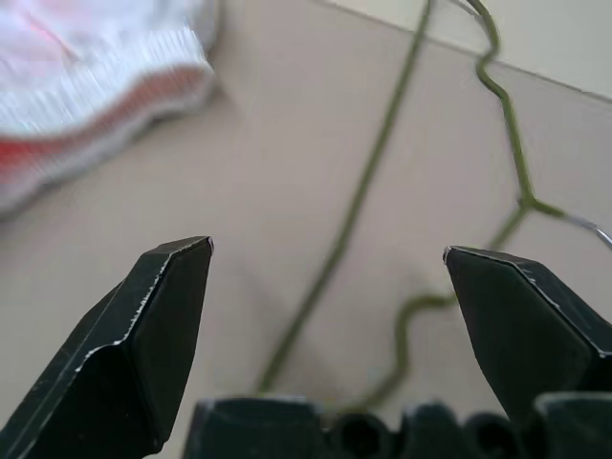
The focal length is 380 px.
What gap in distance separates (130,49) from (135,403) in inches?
7.40

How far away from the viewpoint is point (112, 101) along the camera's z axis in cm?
17.8

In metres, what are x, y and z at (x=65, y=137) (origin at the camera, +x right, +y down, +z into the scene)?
(-0.106, -0.040, 0.168)

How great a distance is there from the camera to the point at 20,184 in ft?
0.53

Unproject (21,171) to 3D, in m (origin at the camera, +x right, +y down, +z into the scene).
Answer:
(-0.123, -0.024, 0.164)

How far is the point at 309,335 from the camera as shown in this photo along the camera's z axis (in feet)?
0.49

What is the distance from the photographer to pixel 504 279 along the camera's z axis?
75 mm

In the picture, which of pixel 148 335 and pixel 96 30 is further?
pixel 96 30

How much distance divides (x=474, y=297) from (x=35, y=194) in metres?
0.18

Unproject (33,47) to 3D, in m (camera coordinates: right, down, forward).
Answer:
(-0.137, -0.092, 0.192)

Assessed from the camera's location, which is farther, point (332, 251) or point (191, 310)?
point (332, 251)

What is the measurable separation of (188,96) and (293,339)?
134 millimetres

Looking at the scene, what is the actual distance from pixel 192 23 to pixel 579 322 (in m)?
0.21

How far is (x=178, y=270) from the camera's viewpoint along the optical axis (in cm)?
7.4

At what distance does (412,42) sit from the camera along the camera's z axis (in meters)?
0.25

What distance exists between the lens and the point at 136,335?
2.27 inches

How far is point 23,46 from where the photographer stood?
0.629 feet

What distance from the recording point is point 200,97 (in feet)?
0.65

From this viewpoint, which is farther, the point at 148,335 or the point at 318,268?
the point at 318,268

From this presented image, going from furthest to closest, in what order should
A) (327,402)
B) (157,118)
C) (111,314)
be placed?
(157,118) > (327,402) > (111,314)

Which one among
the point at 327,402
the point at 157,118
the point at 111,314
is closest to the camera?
the point at 111,314

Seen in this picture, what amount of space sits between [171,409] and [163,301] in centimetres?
2.1
